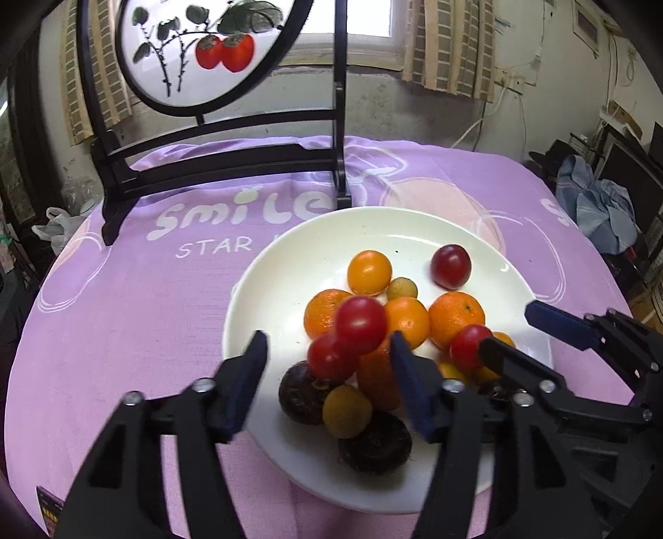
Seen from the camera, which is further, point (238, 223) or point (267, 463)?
point (238, 223)

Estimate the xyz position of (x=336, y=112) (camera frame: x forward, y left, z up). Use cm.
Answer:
(24.5, -1.0, 18.0)

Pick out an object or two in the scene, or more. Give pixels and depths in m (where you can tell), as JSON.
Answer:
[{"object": "blurred red tomato", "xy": [361, 323], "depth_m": 0.108}, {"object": "black wooden stand", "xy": [223, 166], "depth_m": 0.297}, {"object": "white plate", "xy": [257, 298], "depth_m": 0.187}, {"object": "small packet", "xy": [49, 510]}, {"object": "round painted screen", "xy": [199, 54]}]

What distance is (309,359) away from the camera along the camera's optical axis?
136 mm

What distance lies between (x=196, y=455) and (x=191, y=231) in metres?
0.270

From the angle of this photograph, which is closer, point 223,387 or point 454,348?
point 223,387

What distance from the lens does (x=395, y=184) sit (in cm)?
31.9

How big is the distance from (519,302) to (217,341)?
262mm

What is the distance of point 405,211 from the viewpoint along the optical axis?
24.6cm

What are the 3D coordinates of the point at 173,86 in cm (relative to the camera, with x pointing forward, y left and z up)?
(20.8, 19.1, 23.0)

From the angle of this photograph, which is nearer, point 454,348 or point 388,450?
point 388,450

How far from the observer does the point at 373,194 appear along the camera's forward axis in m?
0.314

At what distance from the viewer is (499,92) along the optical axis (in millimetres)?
655

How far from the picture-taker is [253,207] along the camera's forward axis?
29.1cm

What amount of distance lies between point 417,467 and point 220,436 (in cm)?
12.8

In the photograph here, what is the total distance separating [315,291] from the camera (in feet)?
0.693

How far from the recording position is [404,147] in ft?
1.283

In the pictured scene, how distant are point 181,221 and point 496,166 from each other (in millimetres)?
530
